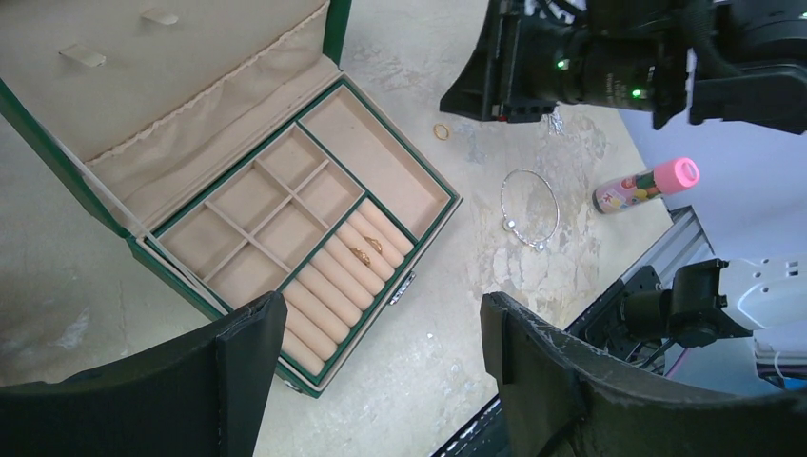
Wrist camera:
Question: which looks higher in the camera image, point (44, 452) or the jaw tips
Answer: The jaw tips.

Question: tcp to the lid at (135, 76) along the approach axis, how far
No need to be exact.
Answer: About 12 cm.

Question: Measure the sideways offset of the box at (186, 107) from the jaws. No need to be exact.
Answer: Left: 13 cm.

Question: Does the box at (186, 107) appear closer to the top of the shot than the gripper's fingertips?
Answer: Yes.

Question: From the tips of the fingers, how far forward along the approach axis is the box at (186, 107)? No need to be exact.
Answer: About 15 cm.

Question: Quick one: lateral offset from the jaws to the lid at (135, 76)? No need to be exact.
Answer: Left: 14 cm.

